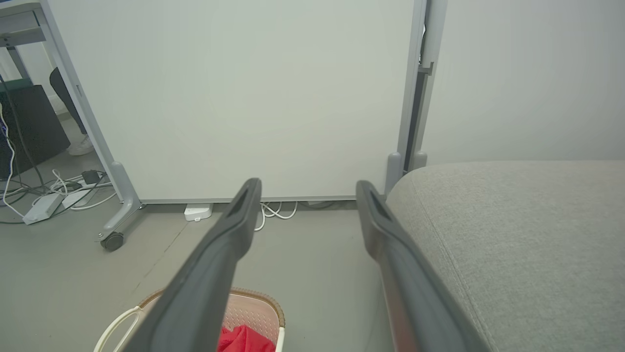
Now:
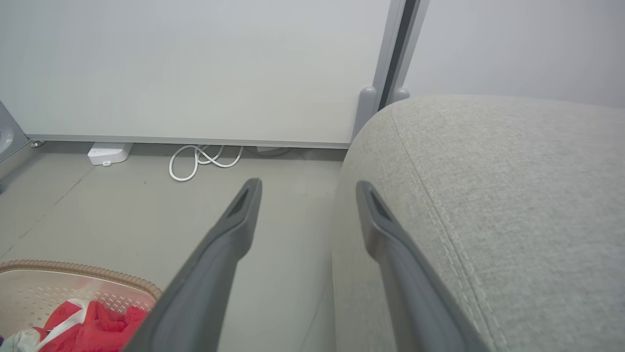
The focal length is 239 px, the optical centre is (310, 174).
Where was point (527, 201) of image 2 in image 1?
[480, 226]
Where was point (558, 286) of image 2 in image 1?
[488, 259]
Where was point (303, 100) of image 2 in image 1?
[345, 165]
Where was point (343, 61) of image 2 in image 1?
[373, 136]
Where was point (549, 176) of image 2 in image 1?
[494, 213]
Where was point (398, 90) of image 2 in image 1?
[418, 152]
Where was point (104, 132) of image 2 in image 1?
[198, 196]
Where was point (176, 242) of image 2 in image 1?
[257, 277]
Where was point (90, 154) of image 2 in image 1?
[185, 213]
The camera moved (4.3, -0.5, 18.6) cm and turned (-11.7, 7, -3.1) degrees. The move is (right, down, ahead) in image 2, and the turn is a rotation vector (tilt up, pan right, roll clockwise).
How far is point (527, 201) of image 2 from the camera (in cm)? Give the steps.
In image 1: (480, 226)
Lens distortion: too large to triangulate
Depth by eye ≈ 13.8 cm
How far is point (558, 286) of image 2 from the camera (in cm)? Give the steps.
In image 1: (488, 259)
Lens distortion: too large to triangulate
Depth by eye ≈ 10.2 cm
